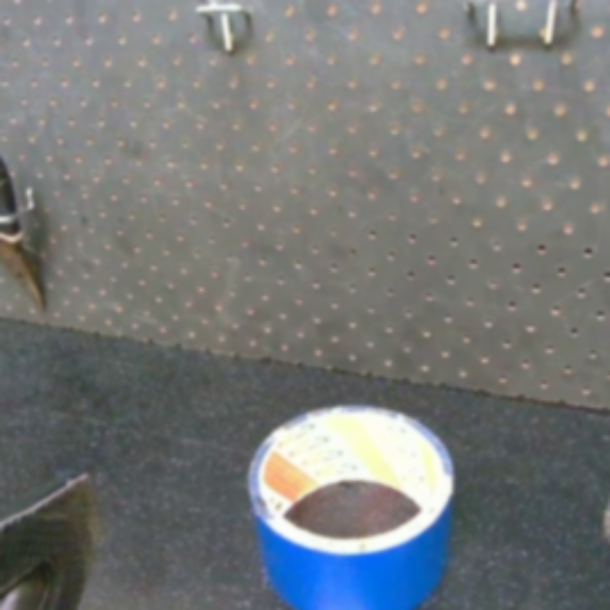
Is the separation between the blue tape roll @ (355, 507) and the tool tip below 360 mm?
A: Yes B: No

A

